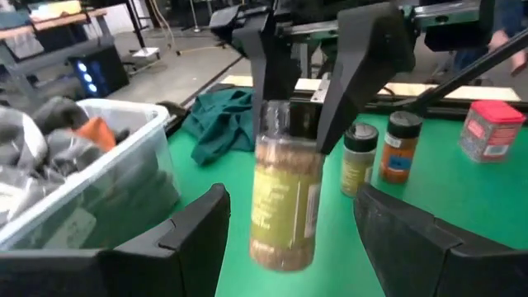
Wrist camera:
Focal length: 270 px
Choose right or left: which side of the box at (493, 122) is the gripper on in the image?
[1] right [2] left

2

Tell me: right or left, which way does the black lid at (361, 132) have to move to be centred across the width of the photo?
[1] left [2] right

1

